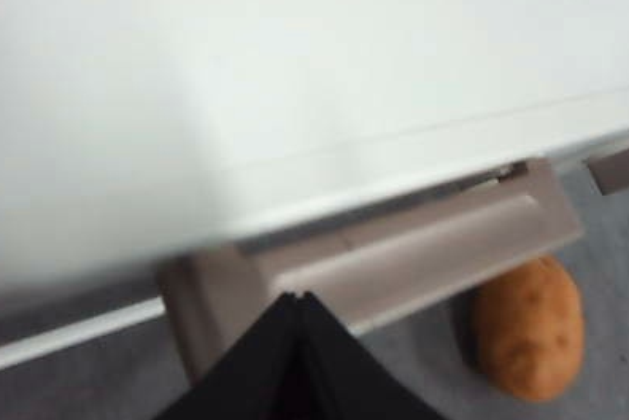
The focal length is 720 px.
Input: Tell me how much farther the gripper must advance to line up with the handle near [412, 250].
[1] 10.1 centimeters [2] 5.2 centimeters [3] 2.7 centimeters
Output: 2
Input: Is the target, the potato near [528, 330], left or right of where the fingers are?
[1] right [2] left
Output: 1
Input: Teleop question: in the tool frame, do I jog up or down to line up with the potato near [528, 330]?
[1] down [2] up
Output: 1
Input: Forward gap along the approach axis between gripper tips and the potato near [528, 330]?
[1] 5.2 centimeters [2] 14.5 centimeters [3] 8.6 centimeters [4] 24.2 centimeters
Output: 4
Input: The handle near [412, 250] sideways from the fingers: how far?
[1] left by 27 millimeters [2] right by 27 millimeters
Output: 2
